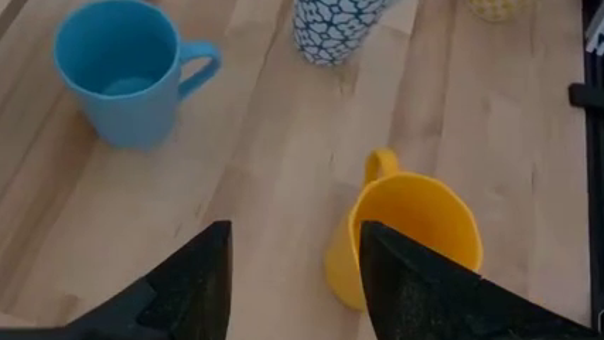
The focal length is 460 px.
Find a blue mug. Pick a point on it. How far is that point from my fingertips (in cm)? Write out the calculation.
Where the fingertips would meet: pixel (303, 246), depth ≈ 11.0 cm
Blue mug: pixel (120, 50), depth ≈ 37.2 cm
Forward = object depth - fingertip depth = 37.2 - 11.0 = 26.2 cm
Right of the fingertips ≈ -12.4 cm
Down from the fingertips ≈ -11.3 cm
Distance = √(forward² + right² + down²) = √(26.2² + (-12.4)² + (-11.3)²) = 31.1 cm
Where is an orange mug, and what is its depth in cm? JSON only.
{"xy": [406, 201], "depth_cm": 32.7}
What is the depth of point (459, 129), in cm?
44.6
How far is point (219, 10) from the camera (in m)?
0.462
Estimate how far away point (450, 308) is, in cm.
6.7
